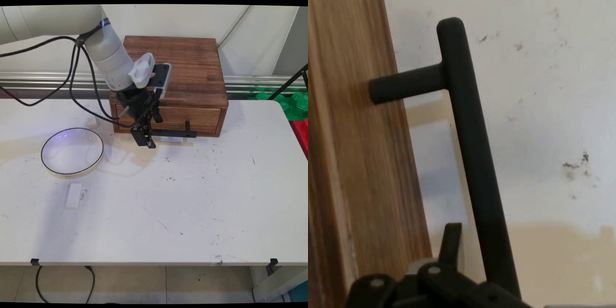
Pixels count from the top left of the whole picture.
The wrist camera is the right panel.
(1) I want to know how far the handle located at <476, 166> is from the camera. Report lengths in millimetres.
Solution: Roughly 219 mm.
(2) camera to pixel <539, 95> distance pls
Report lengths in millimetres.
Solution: Depth: 286 mm.
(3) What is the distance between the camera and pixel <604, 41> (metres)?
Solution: It's 0.280 m away.
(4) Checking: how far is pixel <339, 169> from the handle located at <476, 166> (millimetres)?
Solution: Around 68 mm.
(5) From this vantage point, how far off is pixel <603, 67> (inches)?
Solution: That's 11.0 in.
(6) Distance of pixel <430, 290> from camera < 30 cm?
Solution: yes
